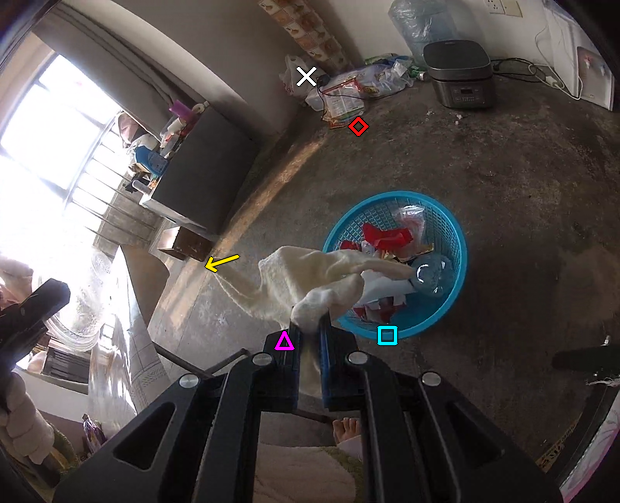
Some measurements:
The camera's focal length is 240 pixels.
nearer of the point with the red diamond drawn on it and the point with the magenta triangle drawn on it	point with the magenta triangle drawn on it
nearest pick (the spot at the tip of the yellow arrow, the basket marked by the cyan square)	basket marked by the cyan square
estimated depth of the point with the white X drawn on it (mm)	1028
